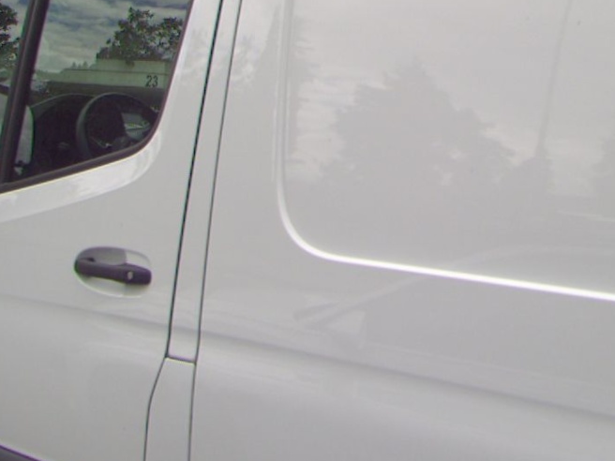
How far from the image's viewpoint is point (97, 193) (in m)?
2.16

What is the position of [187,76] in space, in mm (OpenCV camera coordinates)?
(-252, -314, 1984)

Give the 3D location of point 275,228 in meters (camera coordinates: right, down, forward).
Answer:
(-0.06, -0.01, 1.85)

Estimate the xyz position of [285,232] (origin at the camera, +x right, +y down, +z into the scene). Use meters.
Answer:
(-0.04, 0.00, 1.67)

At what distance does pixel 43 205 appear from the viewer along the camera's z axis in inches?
88.9

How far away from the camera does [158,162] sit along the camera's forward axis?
2024mm

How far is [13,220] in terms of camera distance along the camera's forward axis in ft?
7.60

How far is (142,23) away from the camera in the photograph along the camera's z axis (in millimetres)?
2027

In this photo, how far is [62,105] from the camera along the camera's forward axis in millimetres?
2391

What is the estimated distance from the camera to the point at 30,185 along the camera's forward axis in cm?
232

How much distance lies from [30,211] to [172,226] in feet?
1.56

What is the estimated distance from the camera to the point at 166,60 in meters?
2.01

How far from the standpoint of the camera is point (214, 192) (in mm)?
1904

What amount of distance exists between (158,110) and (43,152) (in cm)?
32
